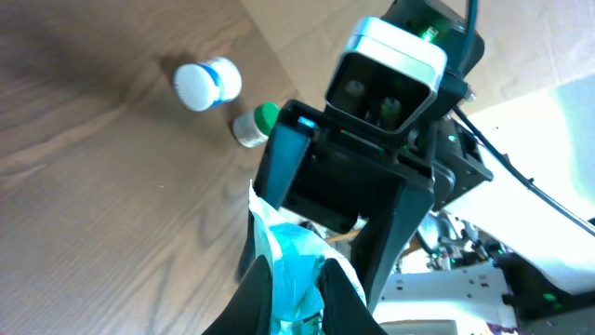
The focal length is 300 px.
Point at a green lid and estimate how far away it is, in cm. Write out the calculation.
Location: (267, 111)
Opposite edges: (258, 129), (272, 102)
Size in the image = sqrt((272 - 258)**2 + (129 - 102)**2) = 30 px
Real size ~ 6.0 cm
Depth = focal length * real size / size in the image = 300 * 6.0 / 30 = 60.0 cm
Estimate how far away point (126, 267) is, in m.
0.36
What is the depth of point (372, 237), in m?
0.17
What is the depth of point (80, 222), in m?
0.34
